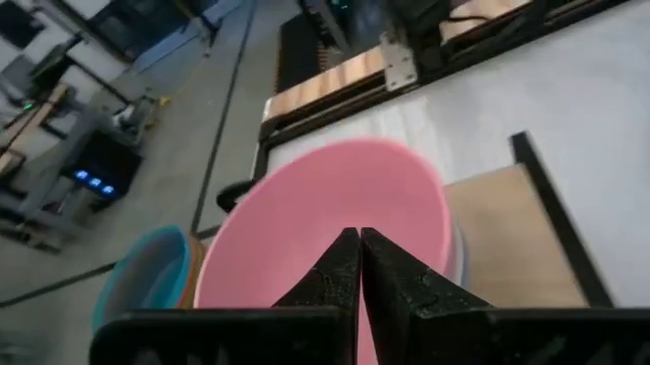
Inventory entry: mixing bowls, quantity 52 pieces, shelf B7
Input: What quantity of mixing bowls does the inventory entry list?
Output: 52 pieces
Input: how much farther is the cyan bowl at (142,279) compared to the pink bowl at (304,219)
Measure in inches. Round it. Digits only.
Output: 4
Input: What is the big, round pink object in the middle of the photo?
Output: It is a pink bowl.
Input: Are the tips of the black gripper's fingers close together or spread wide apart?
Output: Close together
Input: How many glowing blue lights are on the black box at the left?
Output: Three
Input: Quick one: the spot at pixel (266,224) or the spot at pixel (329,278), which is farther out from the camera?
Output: spot at pixel (266,224)
